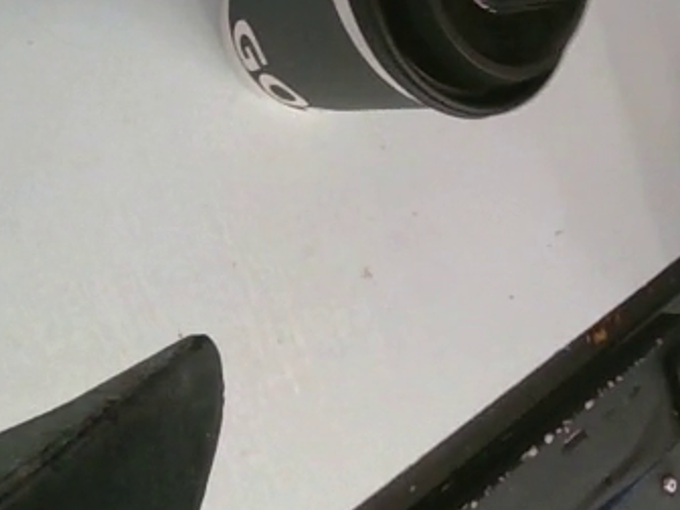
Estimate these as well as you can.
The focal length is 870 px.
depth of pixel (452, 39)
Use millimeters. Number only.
237
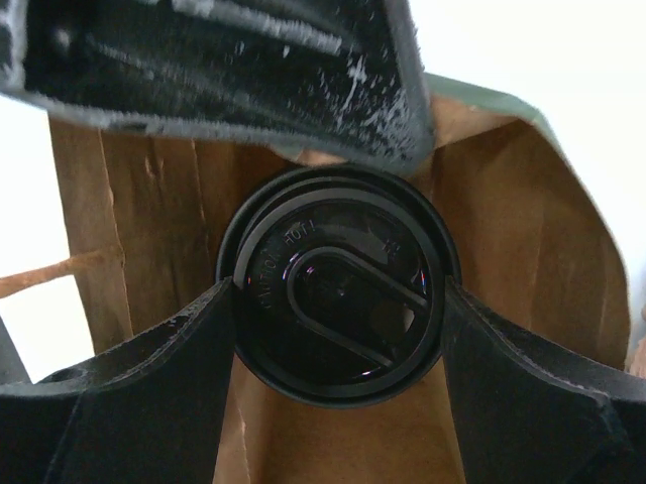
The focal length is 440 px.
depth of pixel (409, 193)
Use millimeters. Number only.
139
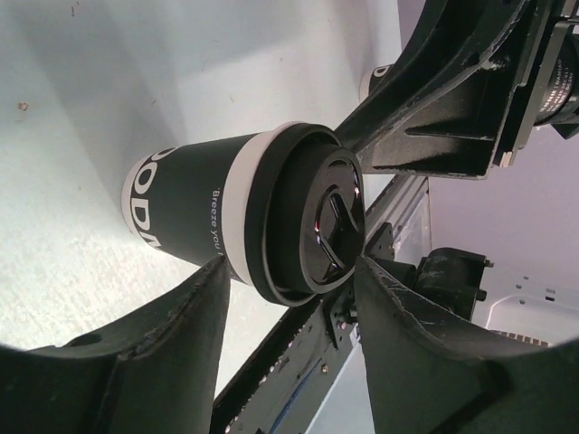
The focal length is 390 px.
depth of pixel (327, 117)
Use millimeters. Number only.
415
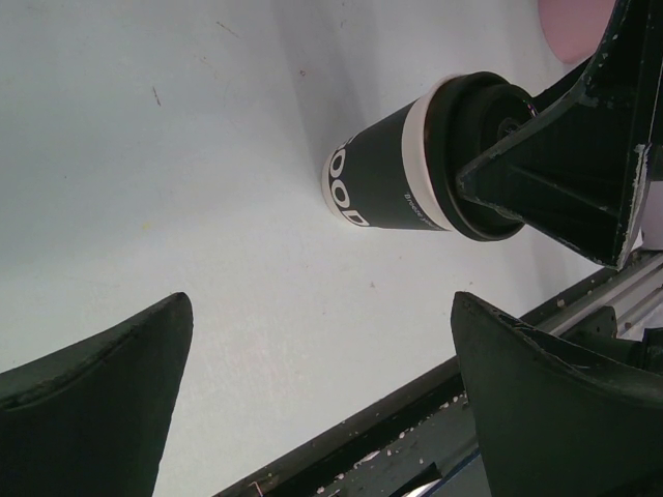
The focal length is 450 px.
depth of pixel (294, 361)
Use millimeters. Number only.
301
